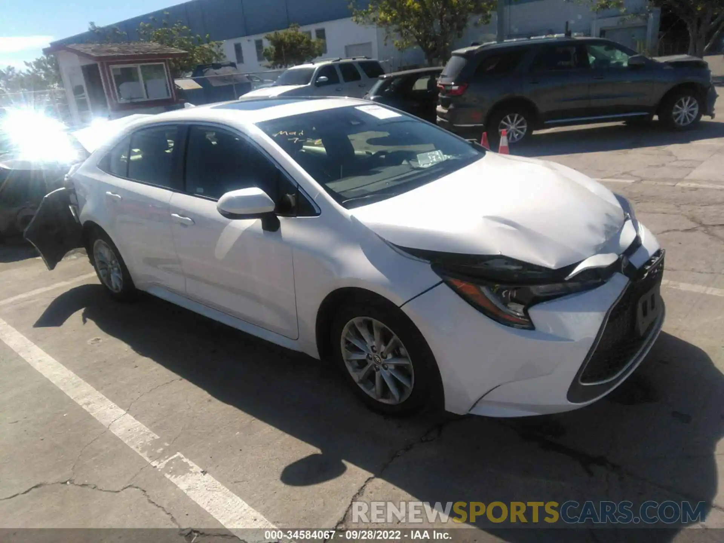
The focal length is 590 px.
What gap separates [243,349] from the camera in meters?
4.29

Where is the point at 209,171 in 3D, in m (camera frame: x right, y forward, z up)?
(-1.02, 3.92, 0.67)

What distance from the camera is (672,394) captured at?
316 cm

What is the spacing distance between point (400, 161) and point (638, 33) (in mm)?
32244

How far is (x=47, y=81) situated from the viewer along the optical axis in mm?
72438

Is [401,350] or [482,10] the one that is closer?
[401,350]

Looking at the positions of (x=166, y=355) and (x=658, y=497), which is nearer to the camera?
(x=658, y=497)

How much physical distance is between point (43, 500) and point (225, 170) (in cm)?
212

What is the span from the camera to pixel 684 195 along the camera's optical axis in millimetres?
6574

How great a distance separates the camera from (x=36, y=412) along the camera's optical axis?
3.75 metres

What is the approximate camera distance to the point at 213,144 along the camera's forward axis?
3.92m

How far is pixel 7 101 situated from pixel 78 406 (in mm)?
31134

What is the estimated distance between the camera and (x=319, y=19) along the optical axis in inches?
1704

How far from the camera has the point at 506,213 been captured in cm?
296

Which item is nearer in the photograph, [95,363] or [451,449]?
[451,449]

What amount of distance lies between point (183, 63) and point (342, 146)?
131ft

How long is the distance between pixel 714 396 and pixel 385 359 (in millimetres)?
1748

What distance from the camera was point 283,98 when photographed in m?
4.39

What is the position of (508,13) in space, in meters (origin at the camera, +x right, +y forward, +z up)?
(8.47, 33.88, 14.89)

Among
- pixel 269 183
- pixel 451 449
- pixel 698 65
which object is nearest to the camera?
pixel 451 449

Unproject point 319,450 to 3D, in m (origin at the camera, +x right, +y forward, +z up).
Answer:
(-0.22, 3.06, -0.93)

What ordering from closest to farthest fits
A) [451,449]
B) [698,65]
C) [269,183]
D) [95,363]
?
[451,449], [269,183], [95,363], [698,65]

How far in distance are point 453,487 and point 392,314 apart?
85 centimetres
